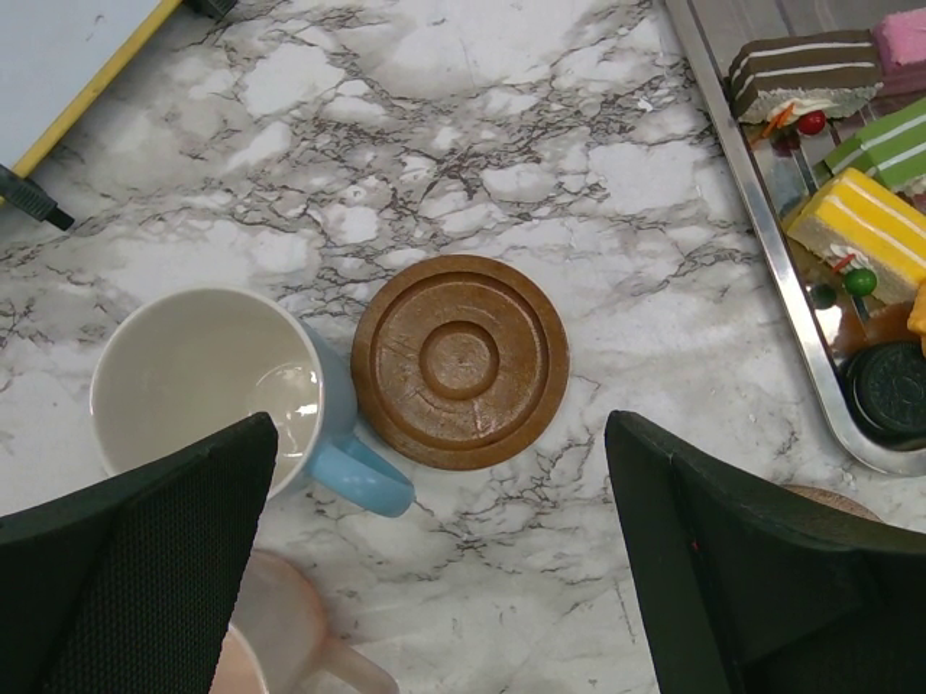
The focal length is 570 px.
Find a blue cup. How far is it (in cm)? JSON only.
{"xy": [204, 357], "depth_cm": 24.1}
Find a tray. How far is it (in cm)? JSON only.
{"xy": [715, 28], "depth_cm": 31.6}
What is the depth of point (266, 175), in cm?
31.4
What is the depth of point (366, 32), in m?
0.33
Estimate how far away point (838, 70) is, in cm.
28.1
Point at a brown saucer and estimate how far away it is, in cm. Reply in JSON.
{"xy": [460, 347], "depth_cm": 29.1}
